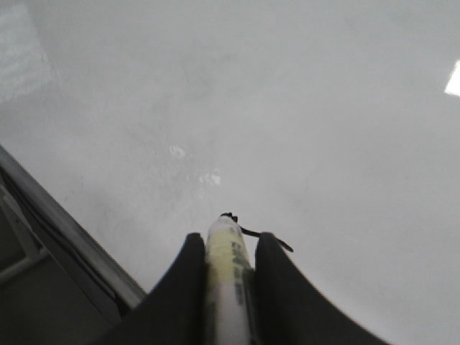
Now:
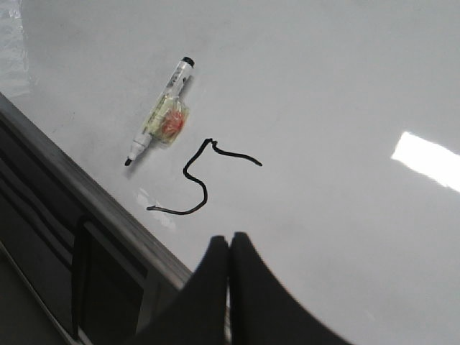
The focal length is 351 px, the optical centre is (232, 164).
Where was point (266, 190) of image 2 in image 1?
hidden
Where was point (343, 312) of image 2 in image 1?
out of view
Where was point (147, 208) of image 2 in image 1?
hidden
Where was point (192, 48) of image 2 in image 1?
[195, 93]
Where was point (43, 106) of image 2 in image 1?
[50, 169]
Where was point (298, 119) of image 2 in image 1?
[329, 191]
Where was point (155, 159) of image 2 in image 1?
[172, 235]
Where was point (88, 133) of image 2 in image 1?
[99, 202]
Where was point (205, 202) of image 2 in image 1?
hidden
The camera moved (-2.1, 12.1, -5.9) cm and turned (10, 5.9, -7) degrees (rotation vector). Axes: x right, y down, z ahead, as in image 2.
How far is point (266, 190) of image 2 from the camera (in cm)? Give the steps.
Same point in image 1: hidden, so can't triangulate
Depth by eye ≈ 32.1 cm
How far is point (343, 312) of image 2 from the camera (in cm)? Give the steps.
Same point in image 1: out of view, so can't triangulate
Depth by eye ≈ 26.9 cm
